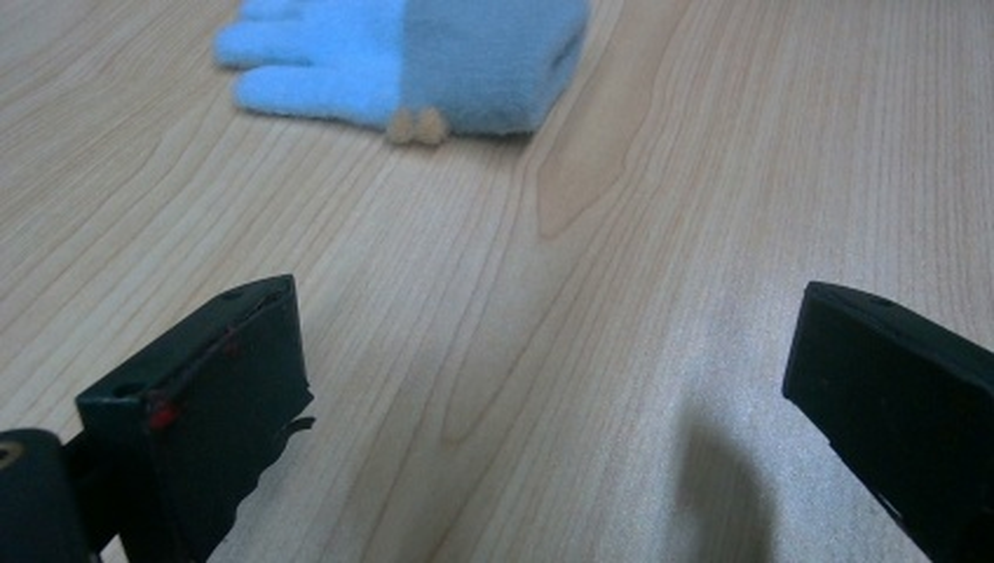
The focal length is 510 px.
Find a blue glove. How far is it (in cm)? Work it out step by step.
Position in the image: (416, 69)
Edge pixels: (249, 71), (573, 71)
Size in the image = 573 - 249 = 324 px
Physical size ~ 10.9 cm
Distance = focal length * physical size / size in the image = 510 * 10.9 / 324 = 17.2 cm
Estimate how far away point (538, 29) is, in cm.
15.4
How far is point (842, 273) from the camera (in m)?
0.13
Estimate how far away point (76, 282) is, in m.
0.14
